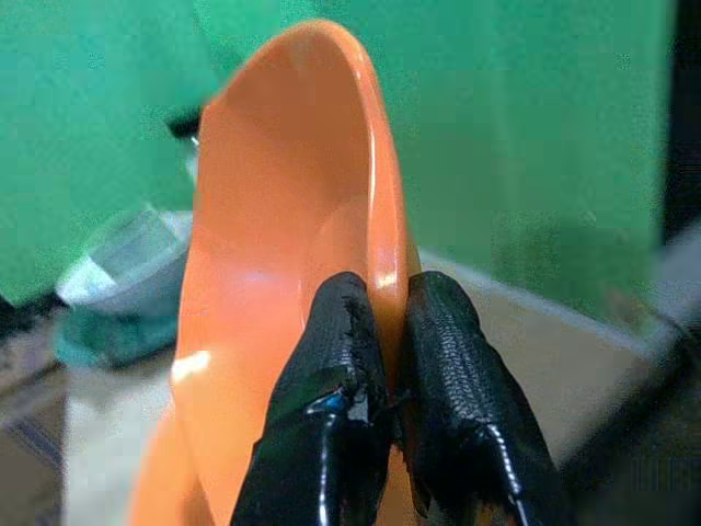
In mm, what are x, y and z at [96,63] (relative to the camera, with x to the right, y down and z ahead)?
(-332, -255, 576)

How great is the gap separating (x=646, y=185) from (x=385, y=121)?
0.444 feet

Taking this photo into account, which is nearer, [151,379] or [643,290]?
[643,290]

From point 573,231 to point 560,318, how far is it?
65mm

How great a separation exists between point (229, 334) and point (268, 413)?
0.580 feet

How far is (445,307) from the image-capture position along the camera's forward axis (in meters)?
0.074

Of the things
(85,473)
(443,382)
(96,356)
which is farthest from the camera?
(96,356)

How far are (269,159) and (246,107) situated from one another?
2.4cm

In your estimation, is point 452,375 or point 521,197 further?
point 521,197

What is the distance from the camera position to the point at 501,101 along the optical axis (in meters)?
0.216

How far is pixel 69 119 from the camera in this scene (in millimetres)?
588

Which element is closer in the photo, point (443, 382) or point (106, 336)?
point (443, 382)

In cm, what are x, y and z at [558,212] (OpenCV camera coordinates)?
(10.4, -2.3, 22.0)

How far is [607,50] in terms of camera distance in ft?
0.532

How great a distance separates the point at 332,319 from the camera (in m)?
0.072

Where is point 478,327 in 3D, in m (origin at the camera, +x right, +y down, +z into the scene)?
(0.021, 0.011, 0.072)

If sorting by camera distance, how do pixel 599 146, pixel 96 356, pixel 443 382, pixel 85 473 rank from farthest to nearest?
pixel 96 356 → pixel 85 473 → pixel 599 146 → pixel 443 382

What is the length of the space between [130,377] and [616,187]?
0.399m

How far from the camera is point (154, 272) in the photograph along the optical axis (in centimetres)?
38.7

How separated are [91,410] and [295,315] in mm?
272

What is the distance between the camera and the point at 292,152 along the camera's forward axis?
19.0cm

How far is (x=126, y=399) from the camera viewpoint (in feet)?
1.221

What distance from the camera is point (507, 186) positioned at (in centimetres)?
24.2
